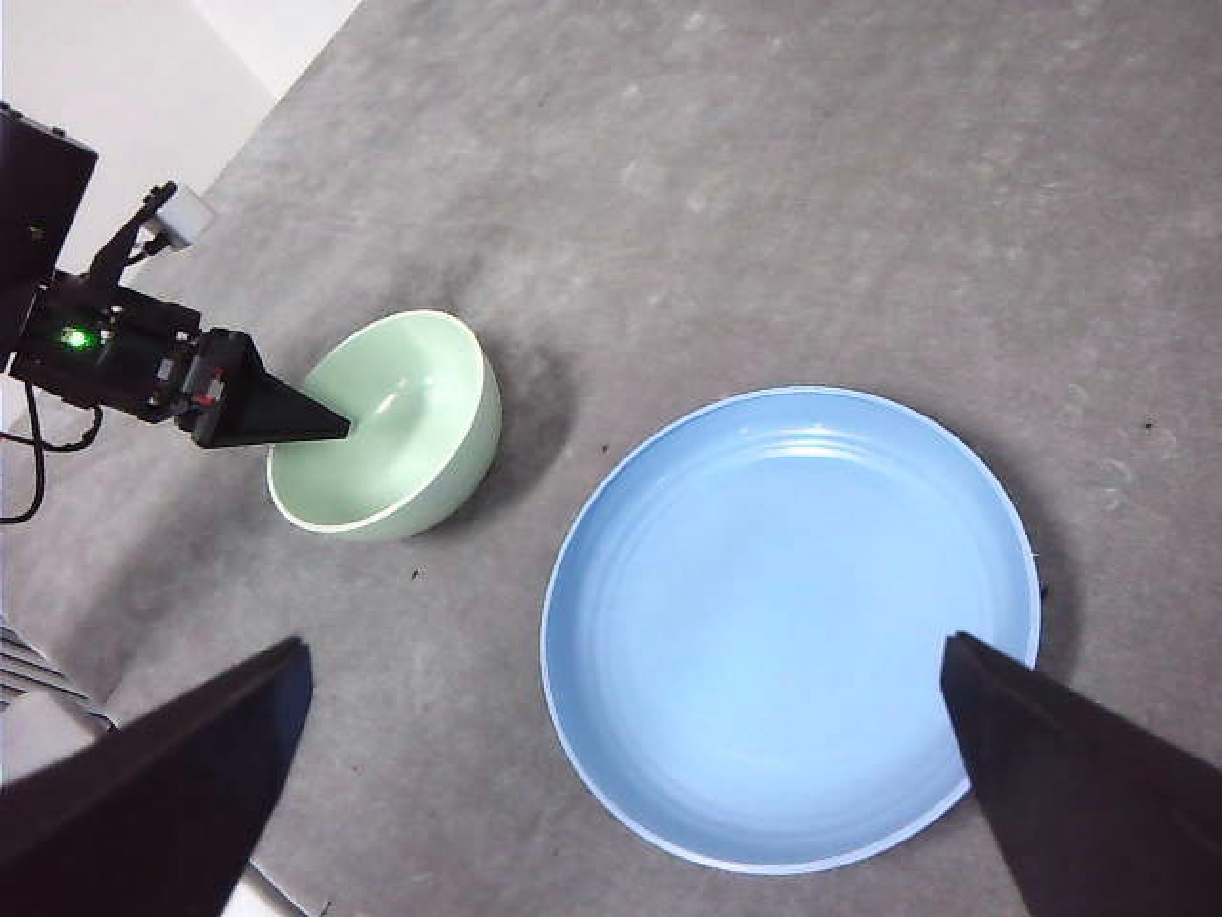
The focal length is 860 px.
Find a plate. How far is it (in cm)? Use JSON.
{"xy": [793, 623], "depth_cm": 35.1}
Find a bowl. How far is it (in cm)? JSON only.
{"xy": [411, 432], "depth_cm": 49.7}
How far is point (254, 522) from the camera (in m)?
0.53
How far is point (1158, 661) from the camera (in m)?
0.29
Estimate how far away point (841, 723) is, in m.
0.32
